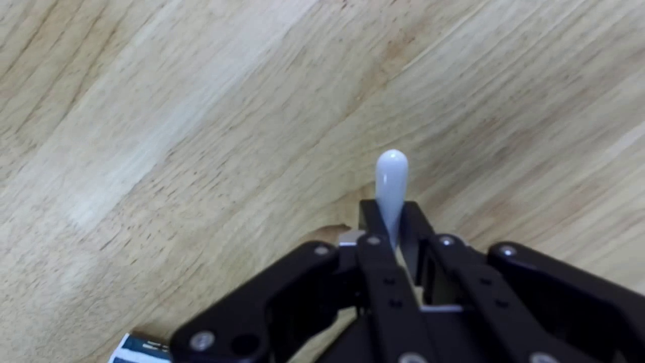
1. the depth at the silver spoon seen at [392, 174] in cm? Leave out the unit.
16.3
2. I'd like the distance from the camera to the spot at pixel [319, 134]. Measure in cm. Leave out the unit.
19.8
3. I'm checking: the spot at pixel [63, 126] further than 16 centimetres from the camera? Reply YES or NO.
YES
